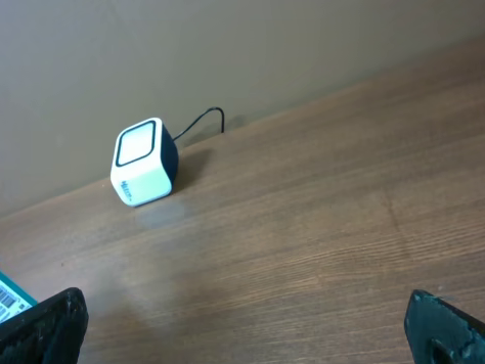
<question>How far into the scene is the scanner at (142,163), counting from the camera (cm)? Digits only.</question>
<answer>49.6</answer>
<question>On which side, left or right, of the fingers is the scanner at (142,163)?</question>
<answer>left</answer>
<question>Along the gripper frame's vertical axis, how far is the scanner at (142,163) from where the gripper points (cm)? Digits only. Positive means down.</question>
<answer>10.7</answer>
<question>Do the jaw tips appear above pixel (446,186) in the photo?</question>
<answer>no</answer>
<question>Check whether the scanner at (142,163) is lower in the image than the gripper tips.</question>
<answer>no</answer>
